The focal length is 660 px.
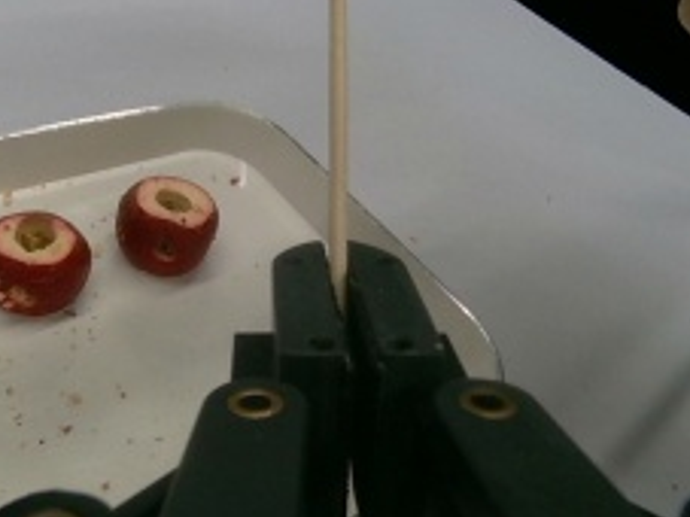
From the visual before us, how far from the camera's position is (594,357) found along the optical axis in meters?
0.248

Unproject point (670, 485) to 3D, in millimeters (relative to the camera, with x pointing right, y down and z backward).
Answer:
(100, 70, -217)

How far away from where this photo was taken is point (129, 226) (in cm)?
18.4

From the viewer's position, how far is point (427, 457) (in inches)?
2.88

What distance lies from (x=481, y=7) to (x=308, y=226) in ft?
1.017

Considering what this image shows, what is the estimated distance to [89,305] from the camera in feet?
0.588

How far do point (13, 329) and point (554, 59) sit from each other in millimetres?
393

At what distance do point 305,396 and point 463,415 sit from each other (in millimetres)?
18

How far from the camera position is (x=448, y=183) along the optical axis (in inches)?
11.72

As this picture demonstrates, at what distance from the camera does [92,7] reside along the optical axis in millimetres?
300

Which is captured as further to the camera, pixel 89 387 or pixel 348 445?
pixel 89 387

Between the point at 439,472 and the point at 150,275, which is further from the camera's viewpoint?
the point at 150,275

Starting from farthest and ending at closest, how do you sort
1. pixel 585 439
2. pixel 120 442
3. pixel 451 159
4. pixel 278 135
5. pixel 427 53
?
pixel 427 53 > pixel 451 159 > pixel 278 135 > pixel 585 439 > pixel 120 442

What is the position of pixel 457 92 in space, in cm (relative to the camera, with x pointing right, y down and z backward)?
(6.0, -9.0, -36.8)

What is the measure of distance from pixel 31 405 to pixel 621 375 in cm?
19.7

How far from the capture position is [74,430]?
6.01 inches

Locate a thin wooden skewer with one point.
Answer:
[341, 80]

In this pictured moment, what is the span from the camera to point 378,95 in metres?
0.334
